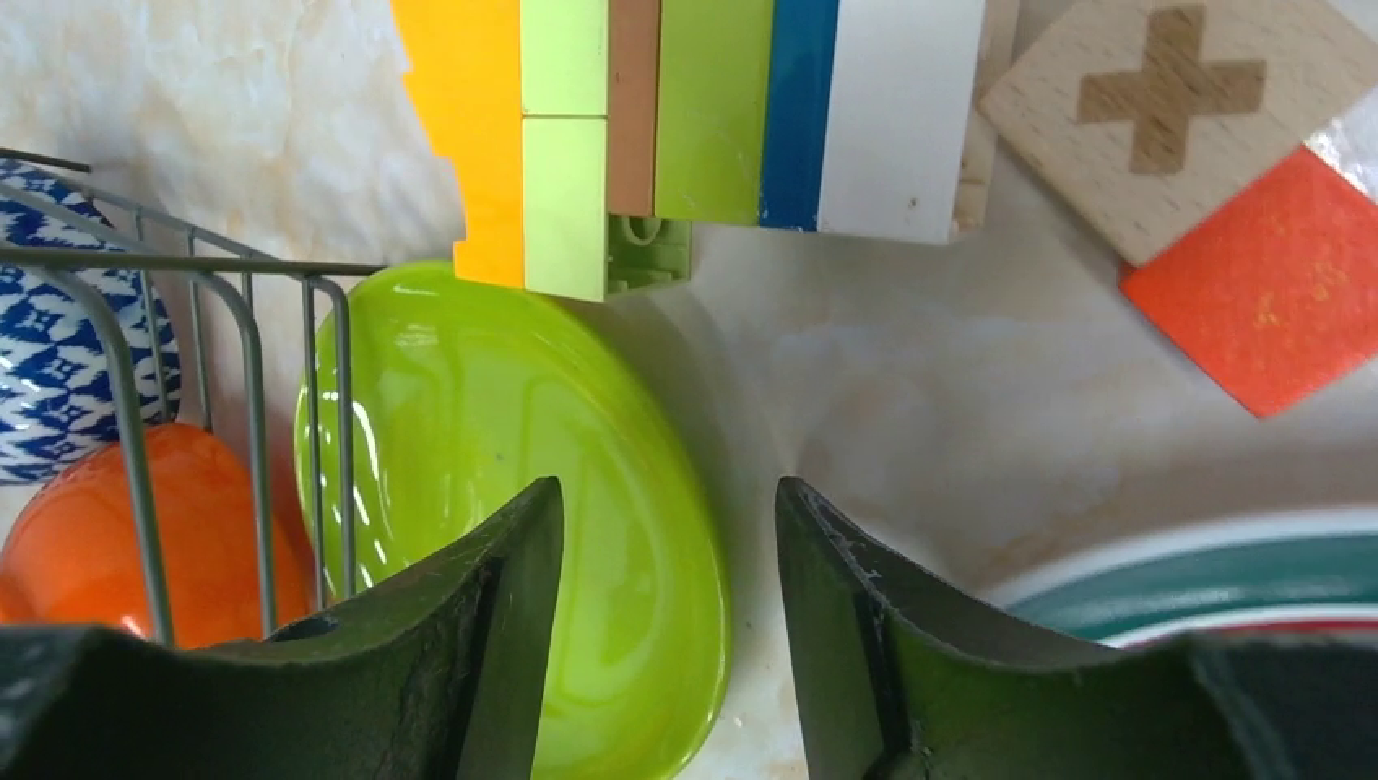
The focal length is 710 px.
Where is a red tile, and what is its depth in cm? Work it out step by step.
Pixel: (1284, 277)
Edges: (1221, 208), (1338, 376)
Apparent span = sqrt((1338 - 1221)**2 + (376 - 208)**2) = 205 px
Real span ~ 2.5 cm
Depth = focal length * real span / apparent span = 710 * 2.5 / 205 = 8.7 cm
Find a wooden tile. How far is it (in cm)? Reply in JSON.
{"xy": [1170, 98], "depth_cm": 8.2}
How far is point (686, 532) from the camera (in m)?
0.155
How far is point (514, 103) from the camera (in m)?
0.126
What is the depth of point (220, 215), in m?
0.237
